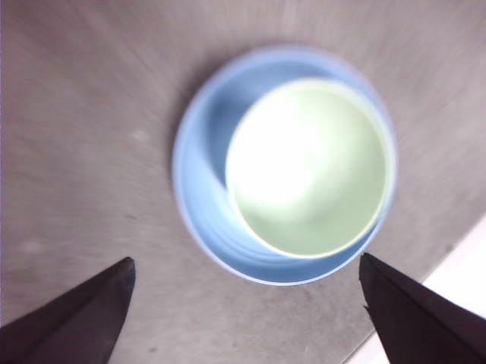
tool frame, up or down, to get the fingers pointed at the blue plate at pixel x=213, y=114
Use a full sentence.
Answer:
In the gripper frame, pointing straight at the blue plate at pixel x=213, y=114 requires the gripper to move up.
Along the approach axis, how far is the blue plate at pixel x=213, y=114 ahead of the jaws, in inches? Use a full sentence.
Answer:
The axial distance from the jaws to the blue plate at pixel x=213, y=114 is 7.6 in.
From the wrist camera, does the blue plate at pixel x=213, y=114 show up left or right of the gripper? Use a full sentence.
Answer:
For alignment with the blue plate at pixel x=213, y=114, the direction of travel is left.
